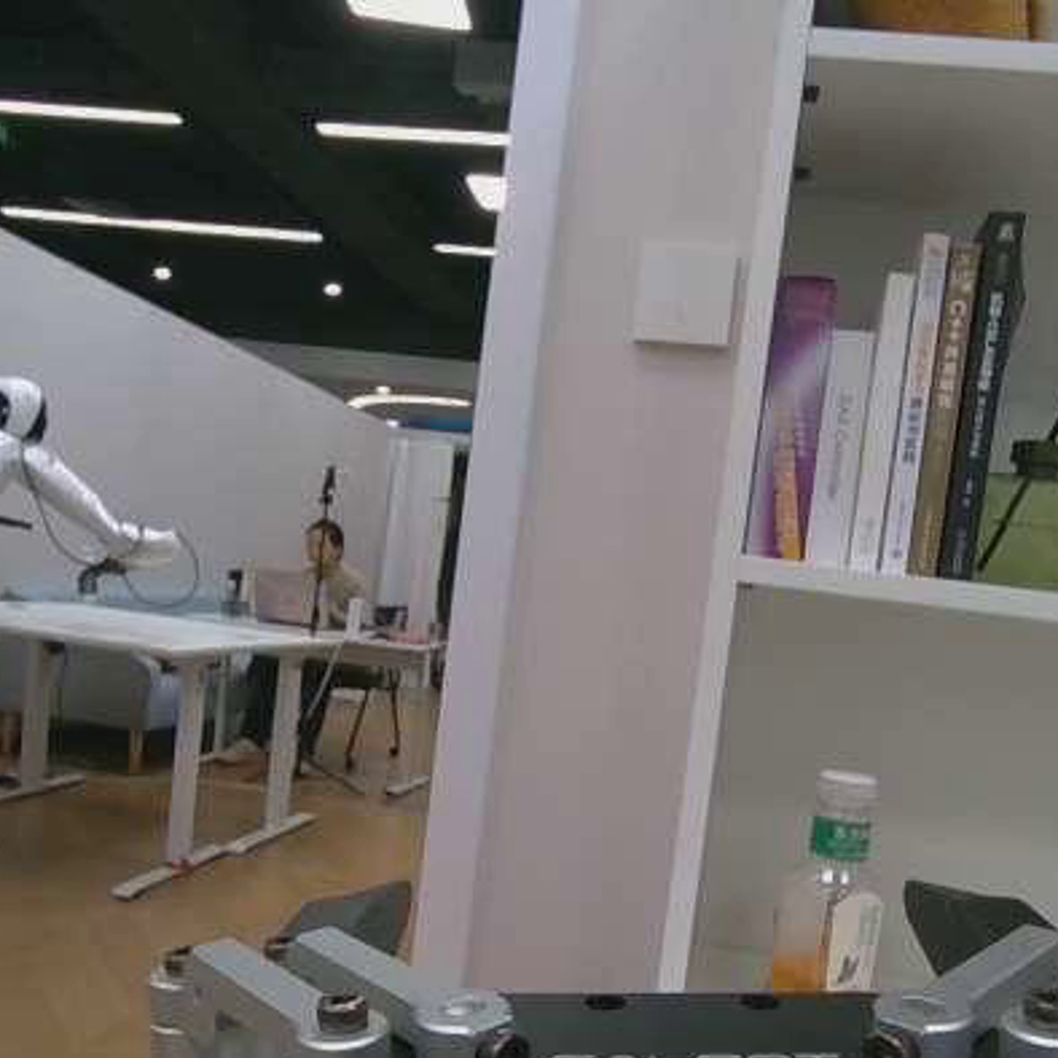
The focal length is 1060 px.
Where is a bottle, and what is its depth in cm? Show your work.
Position in the image: (831, 906)
Edge pixels: (789, 879), (871, 886)
Size in the image = sqrt((871 - 789)^2 + (886 - 879)^2) = 82 px
Physical size: about 5.7 cm
Depth = focal length * physical size / size in the image = 1060 * 5.7 / 82 = 73.7 cm
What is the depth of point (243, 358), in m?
5.884
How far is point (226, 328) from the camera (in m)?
6.611
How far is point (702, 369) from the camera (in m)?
0.951
